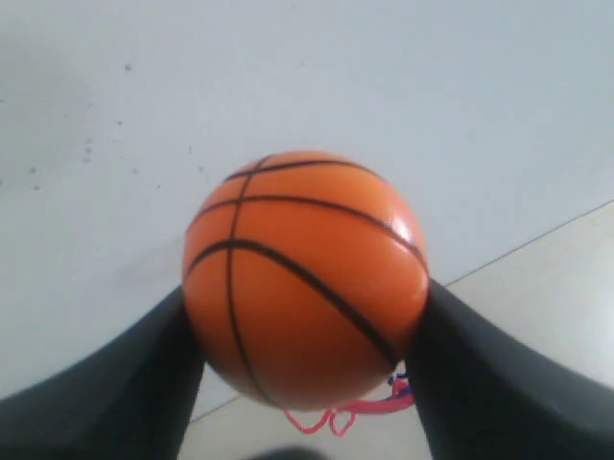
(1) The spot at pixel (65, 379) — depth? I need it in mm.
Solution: roughly 82 mm
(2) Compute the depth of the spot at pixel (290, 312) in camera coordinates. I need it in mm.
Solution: roughly 96 mm
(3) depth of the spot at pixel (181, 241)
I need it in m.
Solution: roughly 0.240 m
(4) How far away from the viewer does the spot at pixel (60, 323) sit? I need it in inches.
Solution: roughly 9.0 in
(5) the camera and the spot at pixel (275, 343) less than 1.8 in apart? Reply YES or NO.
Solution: NO
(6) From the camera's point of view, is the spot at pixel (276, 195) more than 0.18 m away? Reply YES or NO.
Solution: NO
